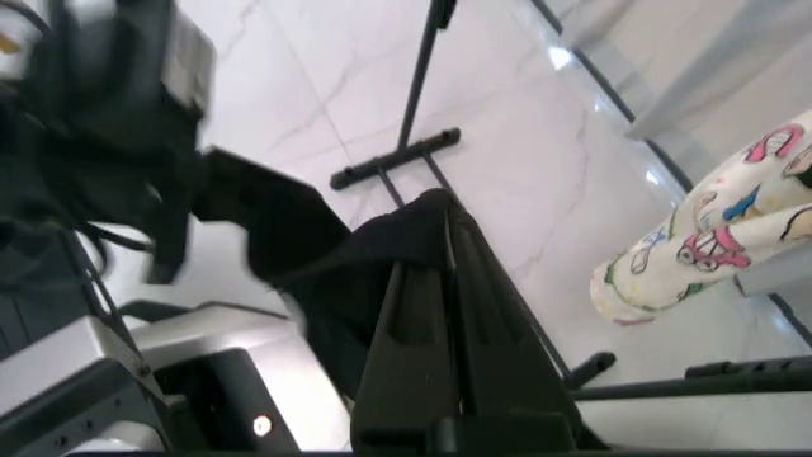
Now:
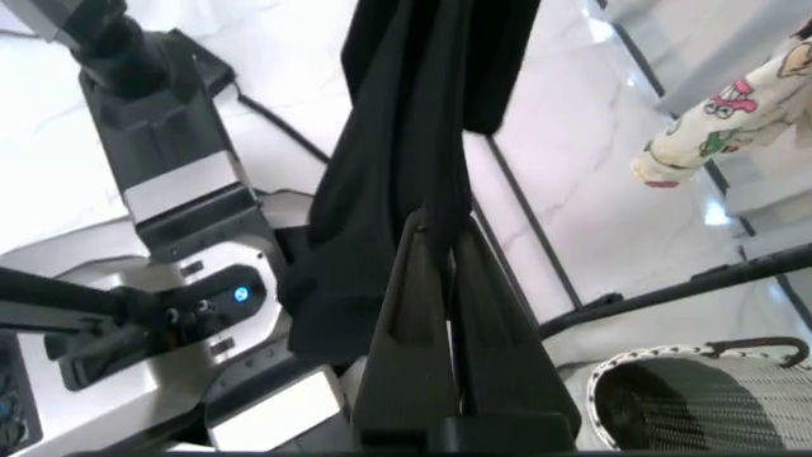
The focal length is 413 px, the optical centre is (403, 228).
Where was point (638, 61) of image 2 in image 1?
[602, 85]
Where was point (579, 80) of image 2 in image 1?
[542, 114]
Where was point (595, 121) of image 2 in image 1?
[564, 157]
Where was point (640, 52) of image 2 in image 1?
[602, 76]
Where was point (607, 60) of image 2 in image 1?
[569, 88]
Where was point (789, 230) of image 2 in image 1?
[786, 261]
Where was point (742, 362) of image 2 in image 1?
out of view
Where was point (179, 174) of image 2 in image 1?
[29, 357]
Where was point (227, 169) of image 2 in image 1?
[92, 341]
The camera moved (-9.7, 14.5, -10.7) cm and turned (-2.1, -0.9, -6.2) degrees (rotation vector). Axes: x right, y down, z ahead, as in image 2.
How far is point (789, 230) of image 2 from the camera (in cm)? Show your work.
In image 1: (786, 261)
Lens distortion: too large to triangulate
Estimated depth ≈ 112.2 cm
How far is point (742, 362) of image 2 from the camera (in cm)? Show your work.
In image 1: out of view, so can't triangulate
Estimated depth ≈ 68.7 cm
